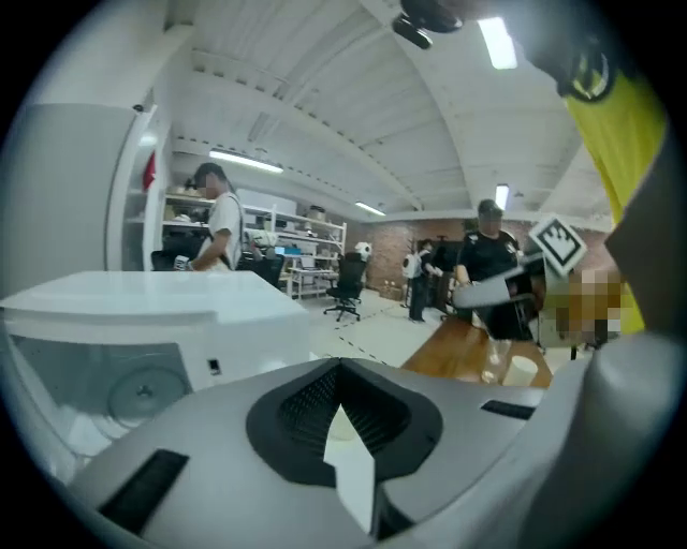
the spot at pixel (400,297) vs the spot at pixel (407,188) farther:
The spot at pixel (400,297)
farthest of the spot at pixel (310,139) and the spot at pixel (402,222):
The spot at pixel (402,222)
the spot at pixel (407,187) camera depth:
346 centimeters
